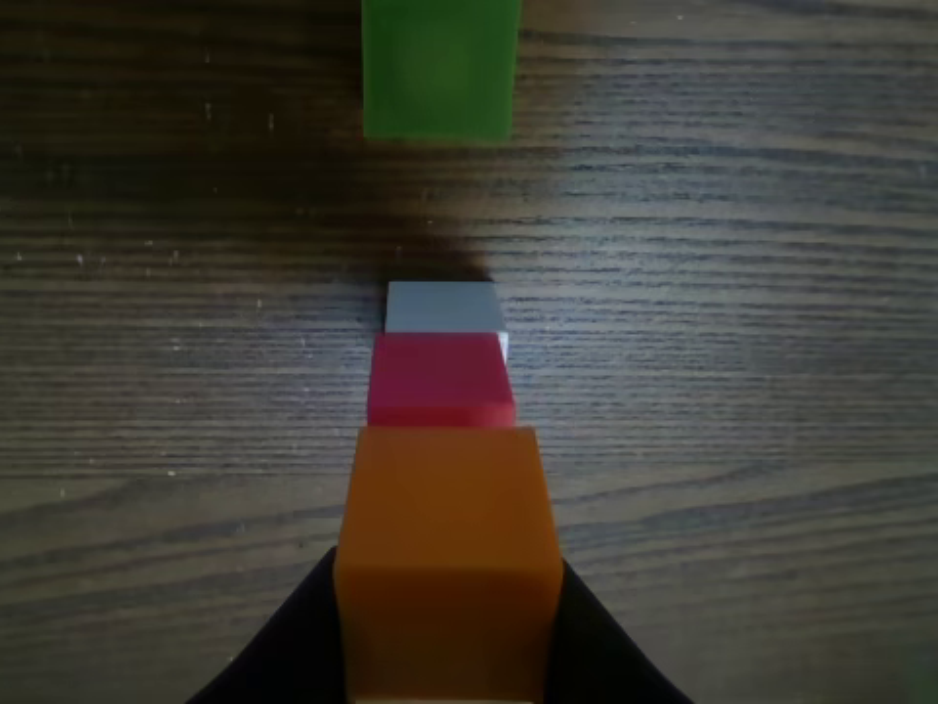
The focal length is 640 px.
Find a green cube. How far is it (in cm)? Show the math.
Location: (440, 69)
Edge pixels: (364, 71), (514, 71)
Span in the image = 514 − 364 = 150 px
True span ≈ 2.5 cm
Depth = focal length × true span ÷ span in the image = 640 × 2.5 ÷ 150 = 10.7 cm
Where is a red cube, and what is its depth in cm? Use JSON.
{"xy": [440, 382], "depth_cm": 11.1}
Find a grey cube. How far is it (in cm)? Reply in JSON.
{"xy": [446, 308], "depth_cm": 14.0}
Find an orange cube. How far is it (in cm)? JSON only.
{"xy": [450, 558], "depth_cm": 7.3}
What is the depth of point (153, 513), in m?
0.185
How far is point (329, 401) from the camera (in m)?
0.169
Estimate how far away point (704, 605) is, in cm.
21.5
